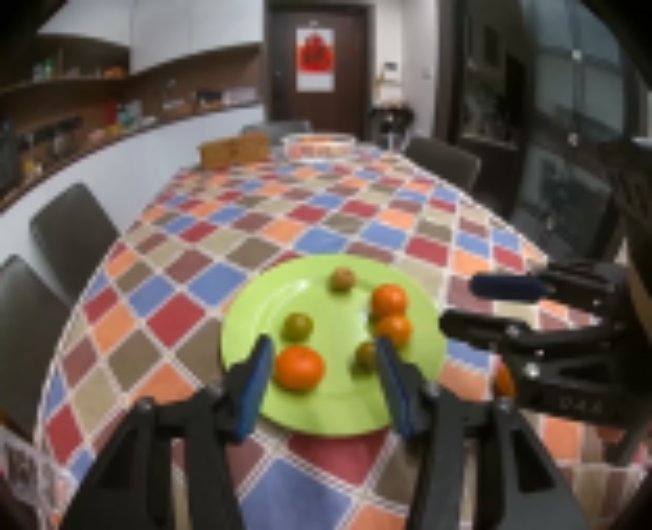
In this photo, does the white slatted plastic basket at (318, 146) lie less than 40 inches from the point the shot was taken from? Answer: yes
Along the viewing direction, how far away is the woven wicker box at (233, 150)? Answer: 30 inches
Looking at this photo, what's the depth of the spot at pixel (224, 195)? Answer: 22 inches
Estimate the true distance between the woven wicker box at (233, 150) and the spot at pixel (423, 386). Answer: 35 inches
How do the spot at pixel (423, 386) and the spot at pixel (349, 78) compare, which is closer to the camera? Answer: the spot at pixel (423, 386)
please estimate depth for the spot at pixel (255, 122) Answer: 61 inches
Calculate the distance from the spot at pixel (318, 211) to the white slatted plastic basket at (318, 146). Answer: 16 inches
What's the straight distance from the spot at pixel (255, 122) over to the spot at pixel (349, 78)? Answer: 42 inches
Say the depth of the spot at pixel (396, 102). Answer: 68 inches
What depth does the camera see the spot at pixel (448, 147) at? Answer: 26 inches
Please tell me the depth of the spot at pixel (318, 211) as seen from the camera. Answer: 19 inches
